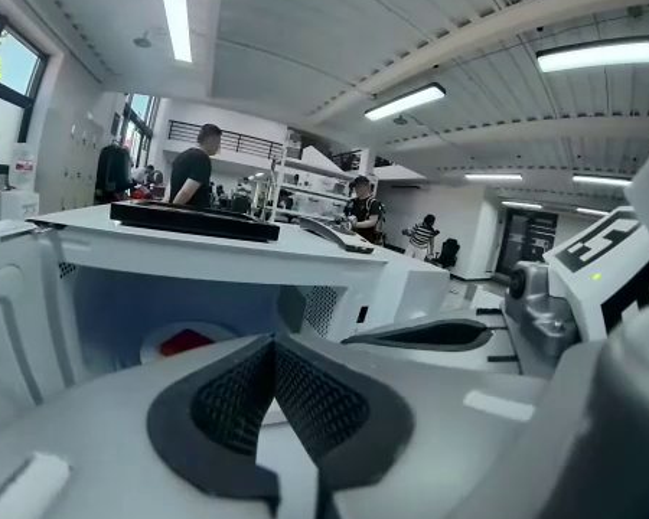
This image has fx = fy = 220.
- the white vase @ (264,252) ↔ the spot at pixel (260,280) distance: no white vase in view
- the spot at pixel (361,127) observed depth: 3.30 metres
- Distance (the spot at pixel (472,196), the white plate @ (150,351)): 6.46 metres
